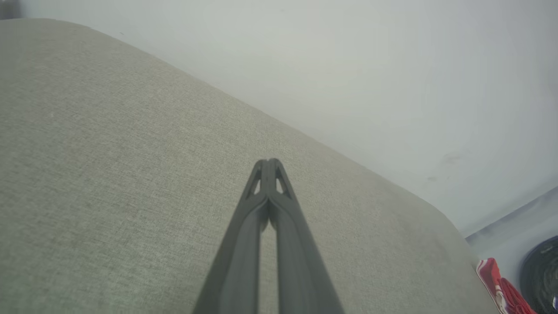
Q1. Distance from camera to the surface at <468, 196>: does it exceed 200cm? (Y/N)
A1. N

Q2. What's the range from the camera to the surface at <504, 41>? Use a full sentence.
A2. Measured from the camera, the surface at <504, 41> is 53.1cm away.

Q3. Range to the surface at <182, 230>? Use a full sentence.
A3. The z-distance from the camera to the surface at <182, 230> is 18.5cm.

